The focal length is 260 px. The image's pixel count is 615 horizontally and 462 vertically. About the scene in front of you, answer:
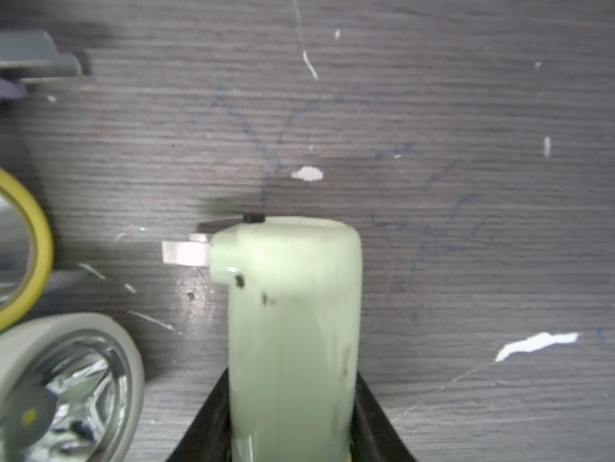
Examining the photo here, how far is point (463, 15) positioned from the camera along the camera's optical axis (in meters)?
0.078

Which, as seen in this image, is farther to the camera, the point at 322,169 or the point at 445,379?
the point at 445,379

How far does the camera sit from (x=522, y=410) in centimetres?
11.2

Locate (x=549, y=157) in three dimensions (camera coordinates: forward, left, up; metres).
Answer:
(0.089, -0.080, 0.023)

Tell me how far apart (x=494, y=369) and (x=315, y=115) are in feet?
0.375

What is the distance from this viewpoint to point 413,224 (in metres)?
0.090

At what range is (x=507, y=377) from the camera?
0.352 ft

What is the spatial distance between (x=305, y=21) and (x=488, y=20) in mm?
54

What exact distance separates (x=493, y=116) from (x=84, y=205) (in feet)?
0.430

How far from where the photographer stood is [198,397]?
9.7 cm

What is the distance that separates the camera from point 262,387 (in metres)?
0.065

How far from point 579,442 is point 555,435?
0.012 metres

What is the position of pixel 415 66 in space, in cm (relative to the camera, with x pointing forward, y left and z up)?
(7.9, -3.2, 4.6)

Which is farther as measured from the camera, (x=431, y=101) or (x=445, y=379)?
(x=445, y=379)

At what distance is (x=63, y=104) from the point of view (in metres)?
0.071

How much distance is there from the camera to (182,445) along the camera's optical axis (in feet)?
0.195

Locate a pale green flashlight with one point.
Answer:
(293, 320)
